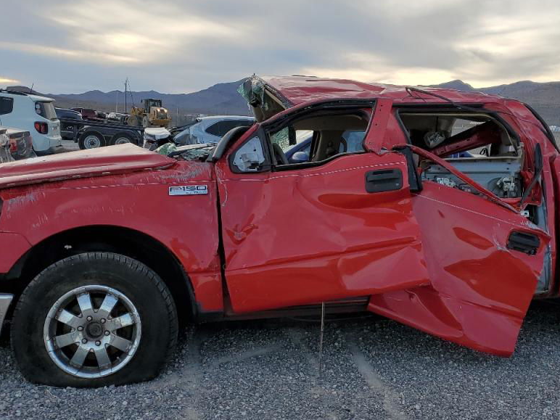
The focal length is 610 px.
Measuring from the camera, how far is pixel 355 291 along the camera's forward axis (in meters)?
3.78

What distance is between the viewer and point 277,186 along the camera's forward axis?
3.78 m

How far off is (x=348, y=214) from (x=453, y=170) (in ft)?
2.41

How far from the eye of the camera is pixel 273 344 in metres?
4.41

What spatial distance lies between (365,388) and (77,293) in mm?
1786

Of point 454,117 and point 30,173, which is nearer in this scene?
point 30,173

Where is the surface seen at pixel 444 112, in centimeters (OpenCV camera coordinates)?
(116, -69, 423)

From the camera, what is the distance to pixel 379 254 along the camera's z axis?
12.4 ft

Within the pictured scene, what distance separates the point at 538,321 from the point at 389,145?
86.6 inches

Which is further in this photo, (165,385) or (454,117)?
(454,117)

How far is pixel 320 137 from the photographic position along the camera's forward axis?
5.41 m

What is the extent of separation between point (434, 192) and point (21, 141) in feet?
20.9

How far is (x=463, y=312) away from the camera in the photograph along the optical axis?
384 centimetres

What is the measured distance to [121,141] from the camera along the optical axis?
77.6 feet

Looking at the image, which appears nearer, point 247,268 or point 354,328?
point 247,268

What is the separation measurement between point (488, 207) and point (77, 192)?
2500 mm

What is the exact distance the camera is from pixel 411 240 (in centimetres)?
378

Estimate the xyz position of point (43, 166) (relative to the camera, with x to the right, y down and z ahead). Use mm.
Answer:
(-1437, -266, 3936)

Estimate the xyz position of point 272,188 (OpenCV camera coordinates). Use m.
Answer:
(-0.04, -0.13, 3.78)

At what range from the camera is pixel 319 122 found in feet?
15.8

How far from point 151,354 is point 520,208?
2569mm
